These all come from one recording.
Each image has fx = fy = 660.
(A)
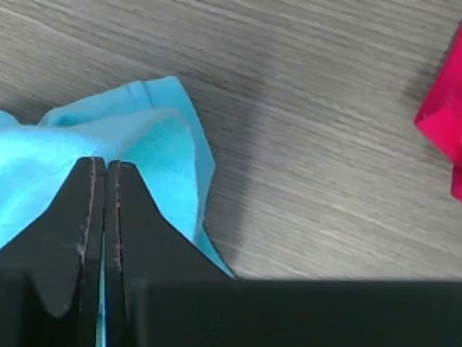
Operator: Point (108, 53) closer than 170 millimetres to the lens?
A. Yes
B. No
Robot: B
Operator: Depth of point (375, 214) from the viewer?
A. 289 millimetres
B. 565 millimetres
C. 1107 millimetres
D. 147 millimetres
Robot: A
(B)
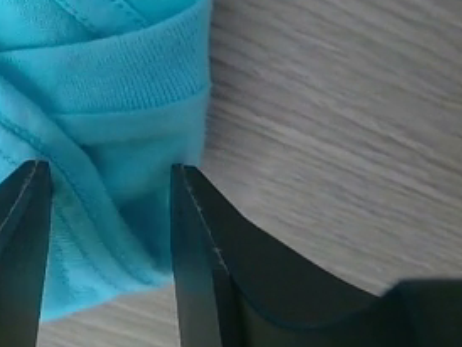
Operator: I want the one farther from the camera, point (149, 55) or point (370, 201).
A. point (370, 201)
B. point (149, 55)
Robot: A
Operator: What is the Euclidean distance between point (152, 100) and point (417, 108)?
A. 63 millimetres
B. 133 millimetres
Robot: A
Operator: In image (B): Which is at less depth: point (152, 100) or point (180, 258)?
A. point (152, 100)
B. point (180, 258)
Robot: B
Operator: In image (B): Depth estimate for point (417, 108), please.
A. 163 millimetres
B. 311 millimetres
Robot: A
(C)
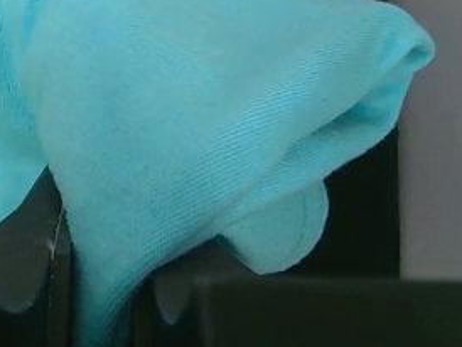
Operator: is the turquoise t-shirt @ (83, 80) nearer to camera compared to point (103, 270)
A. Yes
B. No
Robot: B
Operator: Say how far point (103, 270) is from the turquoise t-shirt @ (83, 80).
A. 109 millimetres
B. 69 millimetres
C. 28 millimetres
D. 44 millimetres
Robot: D
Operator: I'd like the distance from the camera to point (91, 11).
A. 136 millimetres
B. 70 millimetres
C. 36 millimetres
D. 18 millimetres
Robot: A
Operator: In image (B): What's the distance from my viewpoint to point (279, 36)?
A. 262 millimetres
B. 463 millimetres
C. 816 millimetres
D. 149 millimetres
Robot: D
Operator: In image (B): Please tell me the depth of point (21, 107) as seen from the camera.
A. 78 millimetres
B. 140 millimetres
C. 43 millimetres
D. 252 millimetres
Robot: B
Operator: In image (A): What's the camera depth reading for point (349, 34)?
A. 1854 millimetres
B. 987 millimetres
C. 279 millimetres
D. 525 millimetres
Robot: C
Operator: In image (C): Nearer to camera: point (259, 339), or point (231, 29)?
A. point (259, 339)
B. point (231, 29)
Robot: A
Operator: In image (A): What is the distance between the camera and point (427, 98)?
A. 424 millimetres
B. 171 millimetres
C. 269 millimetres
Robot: C
